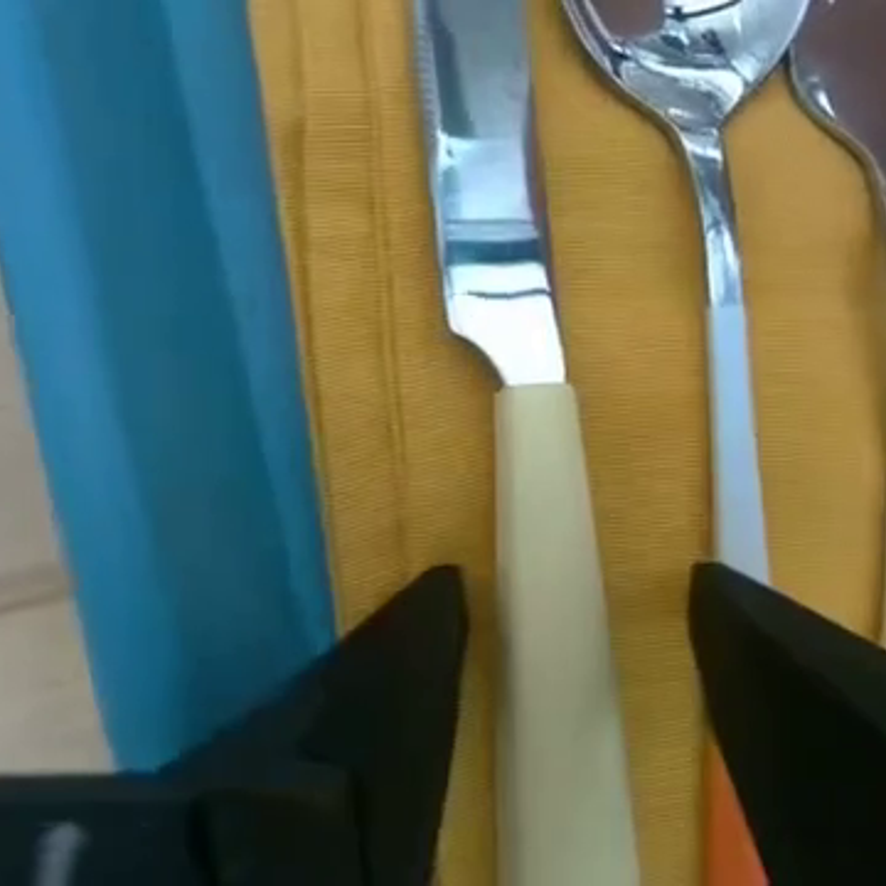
Looking down the gripper's axis, how far ahead of the tips is the yellow napkin near (636,495)?
~0.7 centimeters
How far are the pincers' tips from the knife near (550,567)?
~0.7 centimeters
In the image from the wrist camera, what shift lines the gripper up on the yellow napkin near (636,495)?
Right 1.0 centimeters, up 1.1 centimeters
